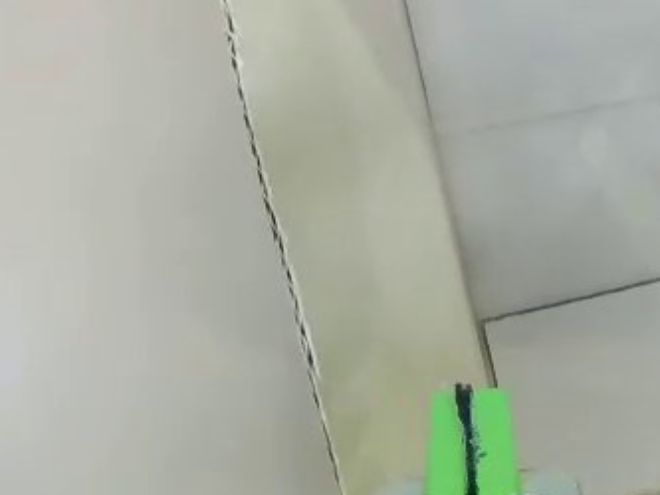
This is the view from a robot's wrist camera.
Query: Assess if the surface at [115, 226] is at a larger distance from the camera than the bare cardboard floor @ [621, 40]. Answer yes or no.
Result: Yes.
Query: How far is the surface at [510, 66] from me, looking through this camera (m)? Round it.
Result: 0.36m.
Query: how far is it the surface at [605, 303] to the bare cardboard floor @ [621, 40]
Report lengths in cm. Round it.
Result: 14cm.
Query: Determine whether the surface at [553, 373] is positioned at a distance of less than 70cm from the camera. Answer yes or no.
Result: Yes.
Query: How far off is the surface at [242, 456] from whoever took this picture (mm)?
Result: 406mm.
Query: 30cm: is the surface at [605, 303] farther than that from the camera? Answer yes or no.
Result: Yes.
